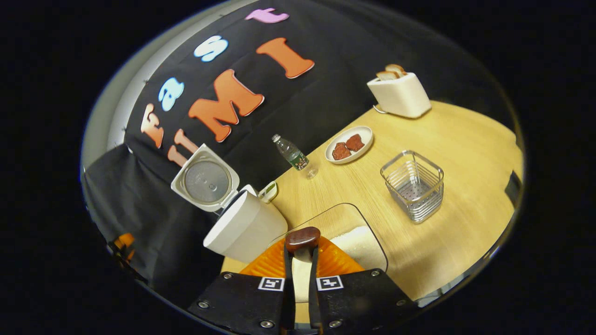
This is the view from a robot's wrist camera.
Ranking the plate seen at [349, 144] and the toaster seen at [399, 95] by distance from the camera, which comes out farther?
plate
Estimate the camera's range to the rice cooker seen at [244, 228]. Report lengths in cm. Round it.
32
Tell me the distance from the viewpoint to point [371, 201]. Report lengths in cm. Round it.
30
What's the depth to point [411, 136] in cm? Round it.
33
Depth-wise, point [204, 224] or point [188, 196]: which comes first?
point [188, 196]
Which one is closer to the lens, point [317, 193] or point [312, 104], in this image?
point [317, 193]
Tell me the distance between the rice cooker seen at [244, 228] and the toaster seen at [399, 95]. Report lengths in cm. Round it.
60
